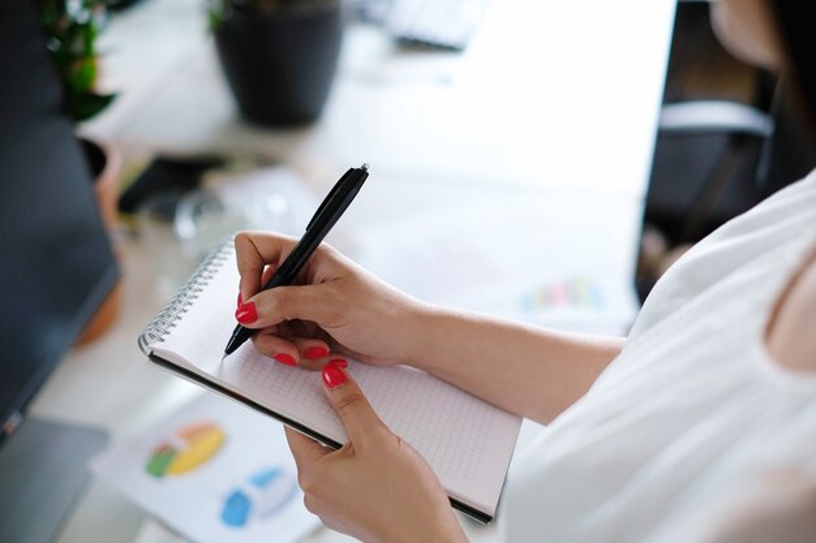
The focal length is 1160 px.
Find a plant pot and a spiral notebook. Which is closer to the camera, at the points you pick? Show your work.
Plant pot: pixel (106, 205), depth ≈ 88.4 cm
Spiral notebook: pixel (304, 401), depth ≈ 63.3 cm
Depths: 63.3 < 88.4
Closer: spiral notebook
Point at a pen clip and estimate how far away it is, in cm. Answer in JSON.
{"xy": [330, 197], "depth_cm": 62.5}
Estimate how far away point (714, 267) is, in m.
0.588
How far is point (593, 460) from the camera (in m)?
0.557
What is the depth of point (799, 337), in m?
0.516
